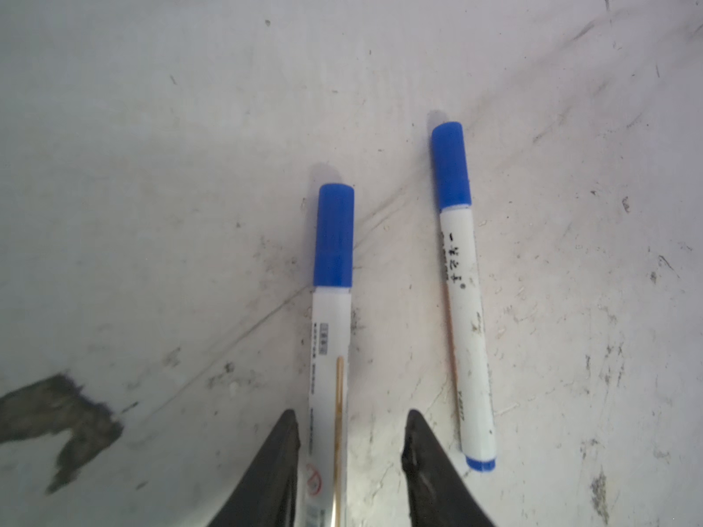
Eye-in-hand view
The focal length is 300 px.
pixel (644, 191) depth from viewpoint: 20.9 centimeters
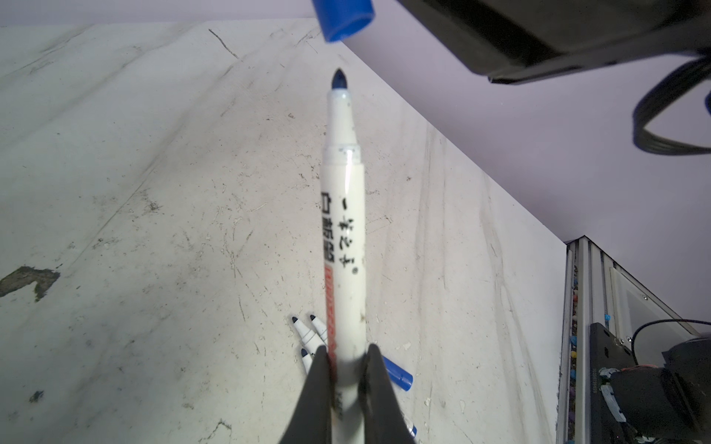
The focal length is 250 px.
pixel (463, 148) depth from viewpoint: 57.7 centimeters
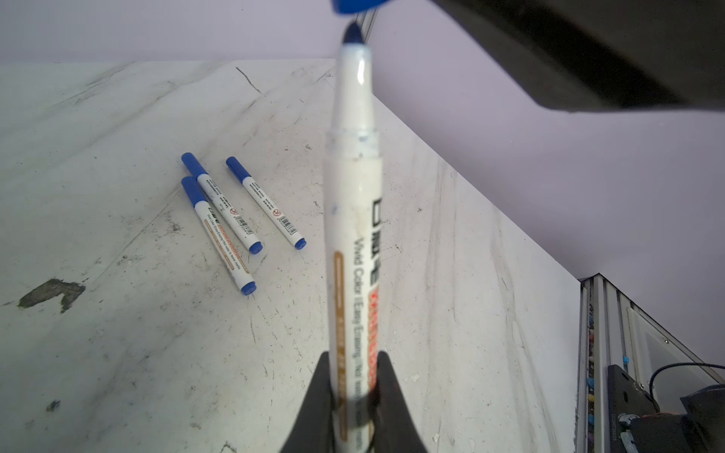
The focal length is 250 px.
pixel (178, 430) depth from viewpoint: 17.4 centimeters
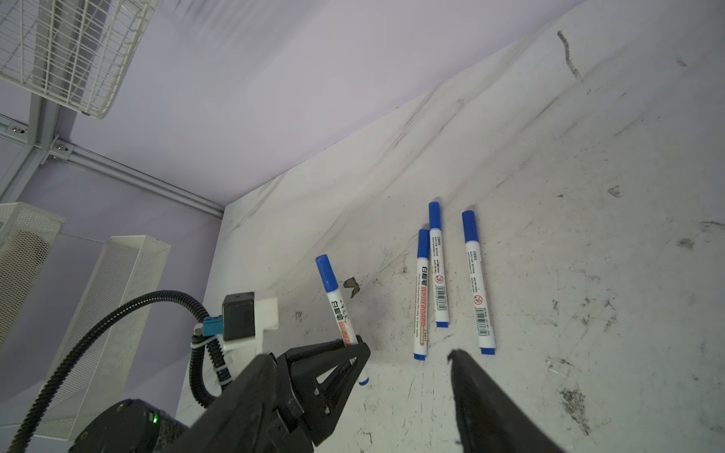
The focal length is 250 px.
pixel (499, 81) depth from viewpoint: 32.5 centimeters
